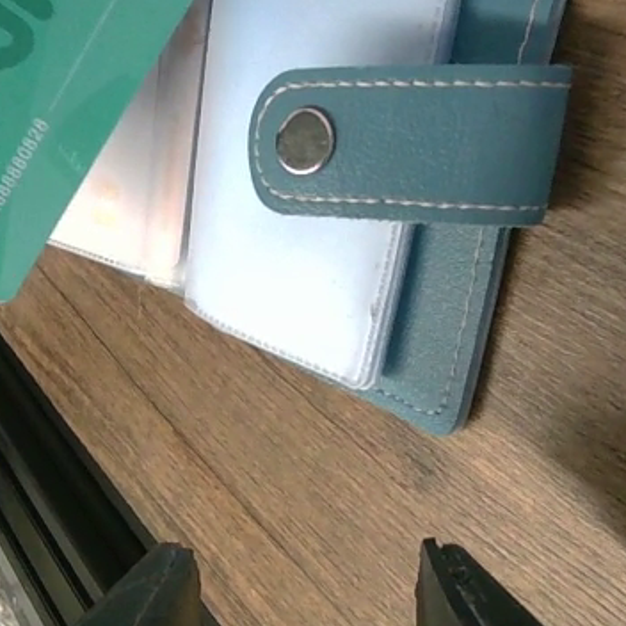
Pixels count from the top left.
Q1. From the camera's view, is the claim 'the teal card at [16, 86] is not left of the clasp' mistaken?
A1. yes

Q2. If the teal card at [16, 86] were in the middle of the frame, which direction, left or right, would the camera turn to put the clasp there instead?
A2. right

